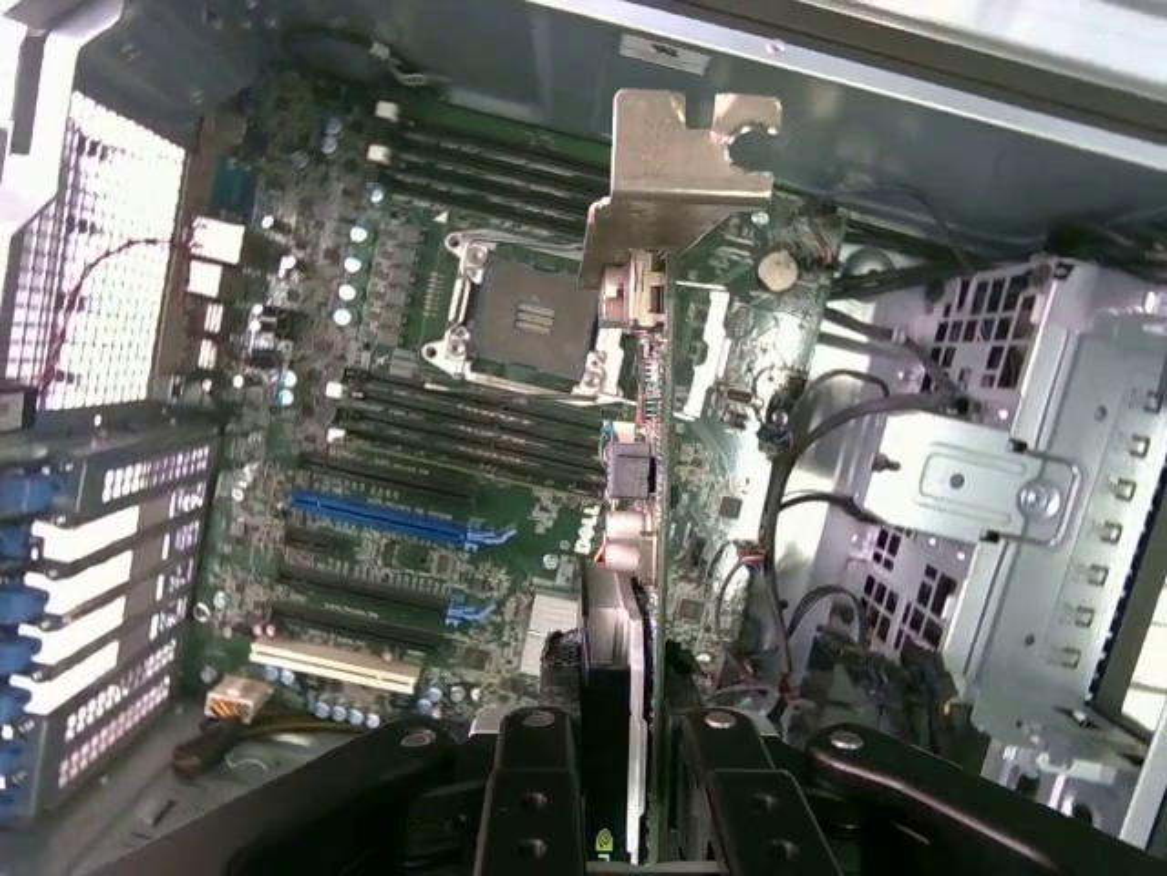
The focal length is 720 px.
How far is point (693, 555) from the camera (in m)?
0.378
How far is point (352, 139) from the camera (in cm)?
34.8
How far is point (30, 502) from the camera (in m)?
0.246
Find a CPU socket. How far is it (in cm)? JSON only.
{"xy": [524, 333], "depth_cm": 36.1}
